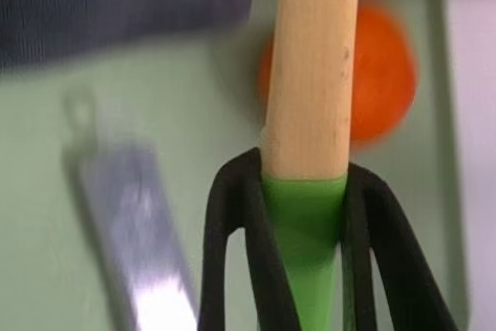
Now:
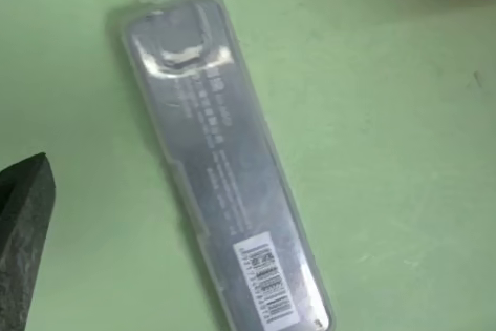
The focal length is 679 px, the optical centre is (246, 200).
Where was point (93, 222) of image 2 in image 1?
[43, 309]
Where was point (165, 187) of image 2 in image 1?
[98, 282]
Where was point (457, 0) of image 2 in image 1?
hidden
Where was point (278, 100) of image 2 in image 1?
[181, 220]
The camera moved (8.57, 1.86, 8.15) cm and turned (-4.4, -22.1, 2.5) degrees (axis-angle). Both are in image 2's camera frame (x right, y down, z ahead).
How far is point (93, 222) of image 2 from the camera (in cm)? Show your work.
Same point in image 1: (43, 309)
Lens distortion: small
Without the rotation = (43, 309) rotated by (4.4, 22.1, -2.5) degrees = (315, 255)
Shift in x = 315 − 93 = 222 px
Pixels from centre = 315 − 246 = 69 px
Depth = (focal length × move right − pixels from centre × move ahead) / shift = (679 × 8.57 − 69 × 8.15) / 222 = (5819.03 − 562.35) / 222 = 5256.68 / 222 = 23.7 cm
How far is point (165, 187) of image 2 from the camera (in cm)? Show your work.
Same point in image 1: (98, 282)
Lens distortion: small
Without the rotation = (98, 282) rotated by (4.4, 22.1, -2.5) degrees = (366, 229)
Shift in x = 366 − 165 = 201 px
Pixels from centre = 366 − 246 = 120 px
Depth = (focal length × move right − pixels from centre × move ahead) / shift = (679 × 8.57 − 120 × 8.15) / 201 = (5819.03 − 978) / 201 = 4841.03 / 201 = 24.1 cm
